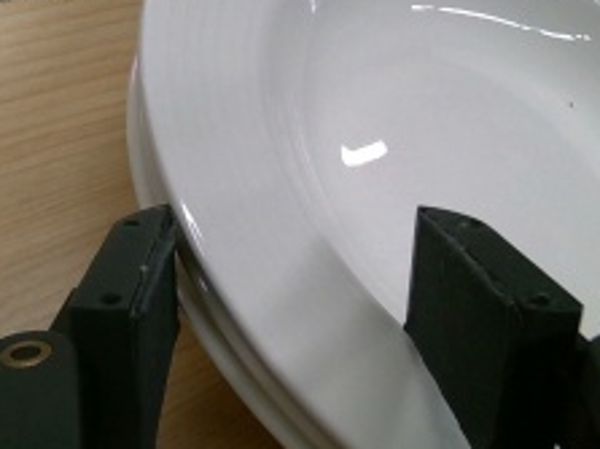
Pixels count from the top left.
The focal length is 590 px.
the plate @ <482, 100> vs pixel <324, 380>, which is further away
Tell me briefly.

Of the plate @ <482, 100> and pixel <324, 380>, the one sitting further away is the plate @ <482, 100>.

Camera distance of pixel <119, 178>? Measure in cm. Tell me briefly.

Pixel <119, 178> has a depth from the camera of 16.0 cm.

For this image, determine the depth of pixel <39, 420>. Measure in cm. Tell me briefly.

Relative to the camera, pixel <39, 420> sits at a depth of 5.6 cm.

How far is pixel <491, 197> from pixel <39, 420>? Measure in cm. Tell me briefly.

The distance from pixel <491, 197> to pixel <39, 420> is 15.2 cm.

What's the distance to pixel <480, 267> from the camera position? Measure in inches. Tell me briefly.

Measured from the camera, pixel <480, 267> is 3.1 in away.

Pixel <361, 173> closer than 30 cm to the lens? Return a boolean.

True

